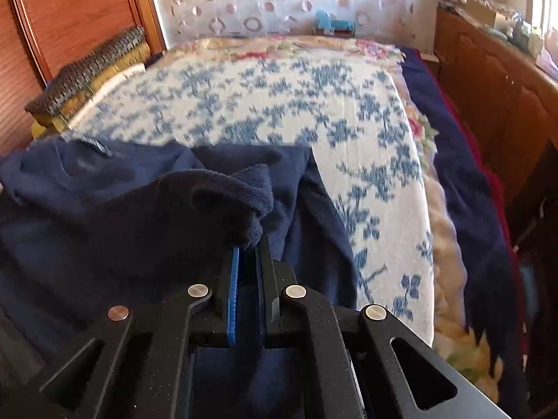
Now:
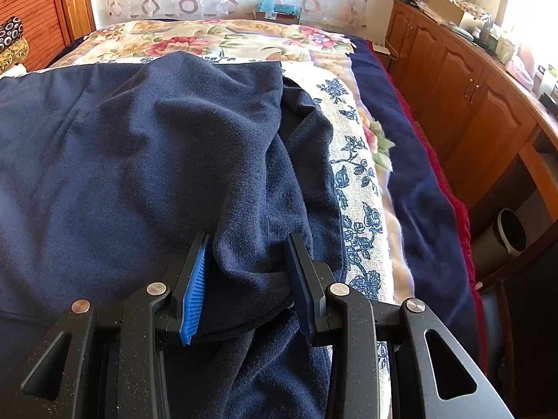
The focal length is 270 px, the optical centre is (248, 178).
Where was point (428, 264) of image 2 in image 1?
[467, 219]
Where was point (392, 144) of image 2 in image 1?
[437, 132]
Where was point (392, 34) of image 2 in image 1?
[439, 41]
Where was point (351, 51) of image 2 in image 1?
[402, 60]
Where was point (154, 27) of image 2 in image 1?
[228, 44]
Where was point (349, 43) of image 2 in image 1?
[399, 53]
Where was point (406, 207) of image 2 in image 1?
[448, 177]
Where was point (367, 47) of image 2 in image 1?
[415, 56]
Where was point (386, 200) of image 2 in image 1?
[432, 171]
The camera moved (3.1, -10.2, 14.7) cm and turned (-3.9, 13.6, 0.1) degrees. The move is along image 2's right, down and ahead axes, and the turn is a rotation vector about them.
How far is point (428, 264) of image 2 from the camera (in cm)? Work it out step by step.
In image 1: (467, 219)
Lens distortion: too large to triangulate
Estimated depth ≈ 39.3 cm
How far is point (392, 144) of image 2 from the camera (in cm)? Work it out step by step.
In image 1: (437, 132)
Lens distortion: too large to triangulate
Estimated depth ≈ 60.8 cm
